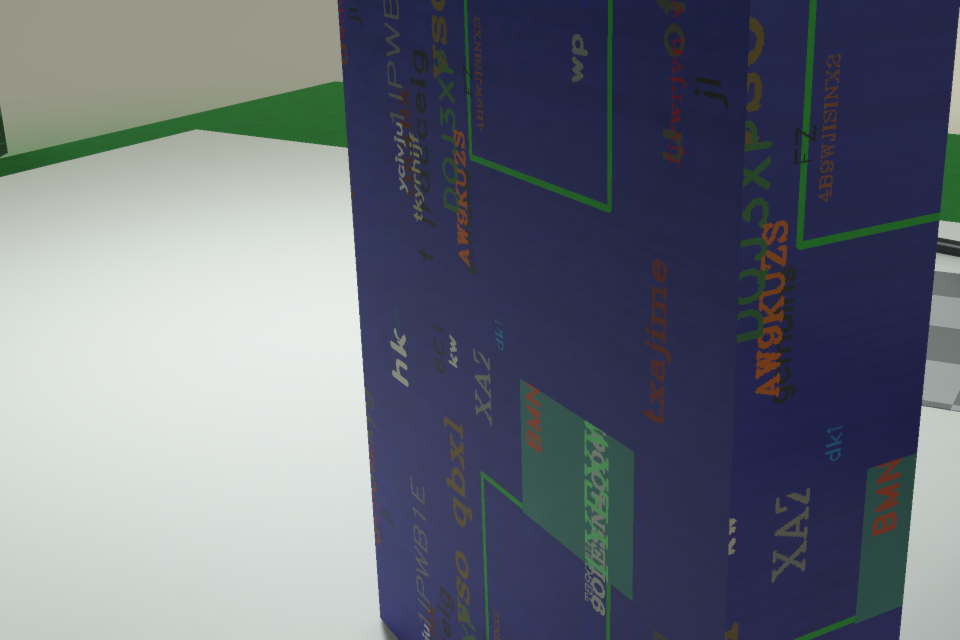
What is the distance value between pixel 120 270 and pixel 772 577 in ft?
2.280

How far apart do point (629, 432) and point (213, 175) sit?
92.3 centimetres

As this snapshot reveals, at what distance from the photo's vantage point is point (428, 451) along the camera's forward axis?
38.7 centimetres

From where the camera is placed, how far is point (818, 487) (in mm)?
264

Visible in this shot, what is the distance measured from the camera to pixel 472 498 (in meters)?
0.365

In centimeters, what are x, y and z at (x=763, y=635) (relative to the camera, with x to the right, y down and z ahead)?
(6.1, 6.8, 26.9)

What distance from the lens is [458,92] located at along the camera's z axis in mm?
324

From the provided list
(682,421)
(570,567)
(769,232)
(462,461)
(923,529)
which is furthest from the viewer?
(923,529)

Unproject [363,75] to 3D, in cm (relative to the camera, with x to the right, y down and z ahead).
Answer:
(-3.5, -7.4, 37.7)

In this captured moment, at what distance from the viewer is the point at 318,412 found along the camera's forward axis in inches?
25.06

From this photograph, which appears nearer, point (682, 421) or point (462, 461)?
point (682, 421)

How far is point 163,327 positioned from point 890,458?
22.36 inches

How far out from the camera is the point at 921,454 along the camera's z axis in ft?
1.871

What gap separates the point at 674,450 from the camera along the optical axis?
267 mm

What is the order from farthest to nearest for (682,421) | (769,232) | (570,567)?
(570,567) > (682,421) > (769,232)

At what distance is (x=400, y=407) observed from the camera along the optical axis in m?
0.401

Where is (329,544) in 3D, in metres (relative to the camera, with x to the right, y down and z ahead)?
(-0.061, 0.092, 0.511)

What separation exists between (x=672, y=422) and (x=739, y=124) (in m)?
0.069

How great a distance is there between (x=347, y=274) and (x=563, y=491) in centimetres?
55.5

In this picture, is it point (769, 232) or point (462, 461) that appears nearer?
point (769, 232)

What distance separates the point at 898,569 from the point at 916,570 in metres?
0.210

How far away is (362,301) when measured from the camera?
413 mm
